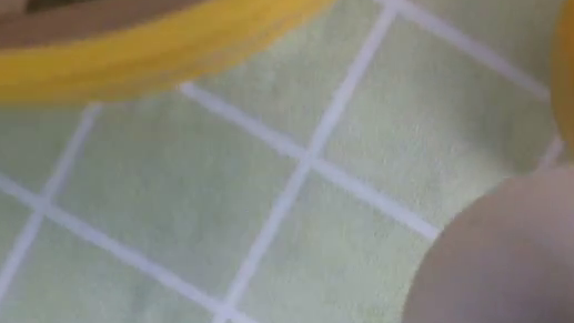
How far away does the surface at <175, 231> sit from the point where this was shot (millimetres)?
Maybe 230 mm.
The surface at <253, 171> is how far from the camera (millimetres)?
229 mm from the camera.
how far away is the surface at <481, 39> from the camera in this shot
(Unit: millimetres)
Estimated at 230 mm.
